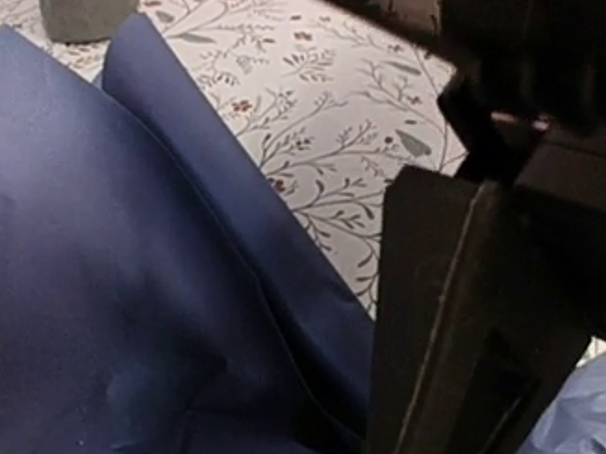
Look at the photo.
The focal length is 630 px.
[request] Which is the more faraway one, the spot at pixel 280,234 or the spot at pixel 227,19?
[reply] I think the spot at pixel 227,19.
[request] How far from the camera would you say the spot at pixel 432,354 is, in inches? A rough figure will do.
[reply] 4 inches, roughly.
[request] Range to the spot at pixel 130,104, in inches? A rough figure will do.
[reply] Roughly 9 inches from the viewpoint.
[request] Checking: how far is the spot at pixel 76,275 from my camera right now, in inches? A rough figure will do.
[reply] I'd estimate 8 inches.
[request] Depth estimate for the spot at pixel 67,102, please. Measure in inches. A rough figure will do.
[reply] It's roughly 9 inches from the lens.
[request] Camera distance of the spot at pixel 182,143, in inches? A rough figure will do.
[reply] Around 9 inches.
